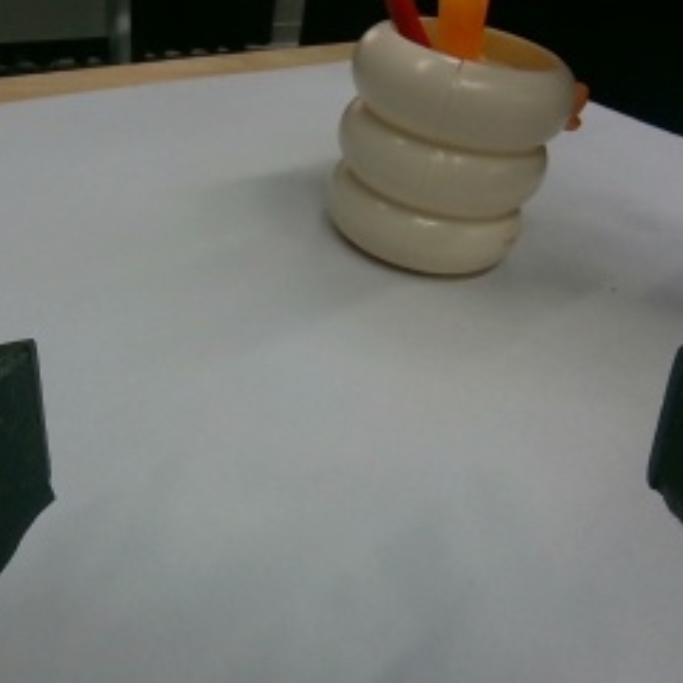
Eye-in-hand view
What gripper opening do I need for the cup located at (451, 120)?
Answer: approximately 0.098 metres
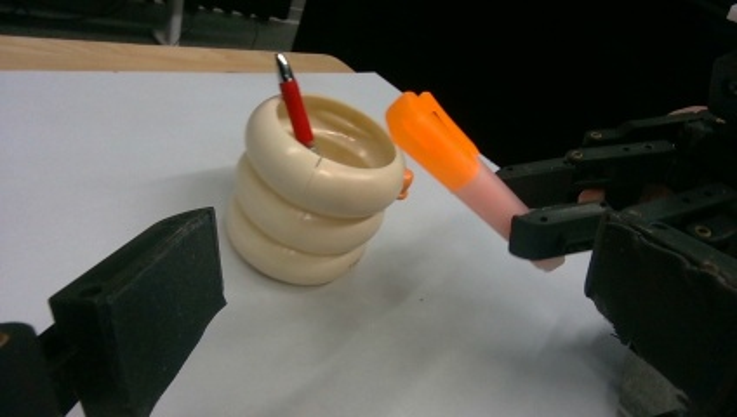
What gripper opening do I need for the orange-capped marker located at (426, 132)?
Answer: approximately 0.020 metres
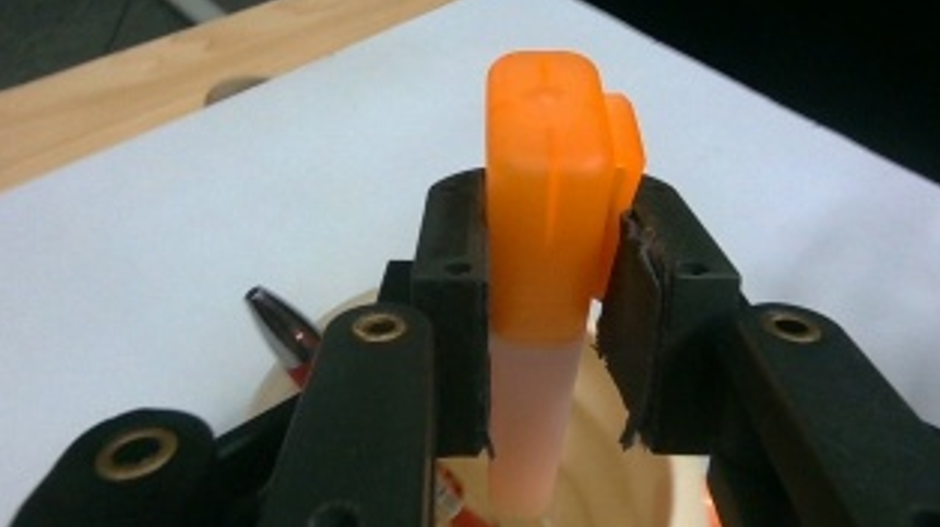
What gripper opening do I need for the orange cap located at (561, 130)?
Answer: approximately 0.020 metres
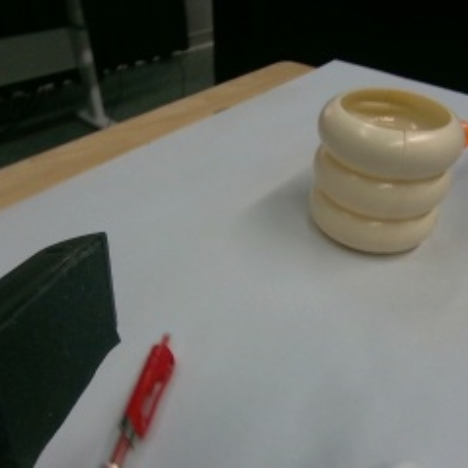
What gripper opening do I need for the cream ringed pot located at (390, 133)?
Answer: approximately 0.096 metres
